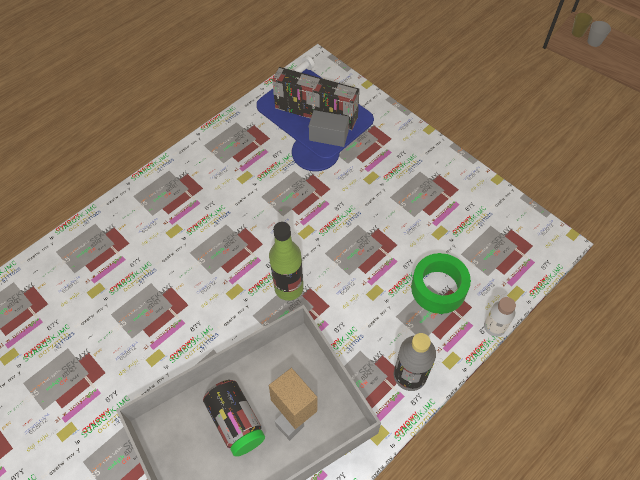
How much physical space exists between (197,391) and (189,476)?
0.15 meters

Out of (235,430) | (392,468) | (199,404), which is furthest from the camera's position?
(392,468)

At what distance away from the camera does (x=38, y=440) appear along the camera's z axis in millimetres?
1179

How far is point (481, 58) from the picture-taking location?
108.99 inches

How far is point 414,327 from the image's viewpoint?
1.28 meters

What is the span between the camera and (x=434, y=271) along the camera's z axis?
133.7cm

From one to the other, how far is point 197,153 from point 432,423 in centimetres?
110.9

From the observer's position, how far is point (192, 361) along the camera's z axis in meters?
1.25

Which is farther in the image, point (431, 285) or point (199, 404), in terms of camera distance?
point (431, 285)

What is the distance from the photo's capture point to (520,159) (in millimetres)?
2499

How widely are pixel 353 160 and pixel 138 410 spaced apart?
2.324 feet

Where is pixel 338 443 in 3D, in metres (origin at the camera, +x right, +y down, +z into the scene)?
(0.033, 0.366, 1.166)

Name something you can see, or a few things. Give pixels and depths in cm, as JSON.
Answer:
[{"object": "bottle", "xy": [500, 317], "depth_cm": 120.2}, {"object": "jar", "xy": [233, 417], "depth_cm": 112.3}]

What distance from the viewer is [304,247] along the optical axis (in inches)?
54.06

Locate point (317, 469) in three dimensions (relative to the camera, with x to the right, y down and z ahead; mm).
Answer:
(-4, 397, 1124)

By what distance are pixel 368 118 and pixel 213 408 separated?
660mm

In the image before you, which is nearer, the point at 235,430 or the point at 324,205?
the point at 235,430

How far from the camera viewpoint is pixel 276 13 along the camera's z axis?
292.3cm
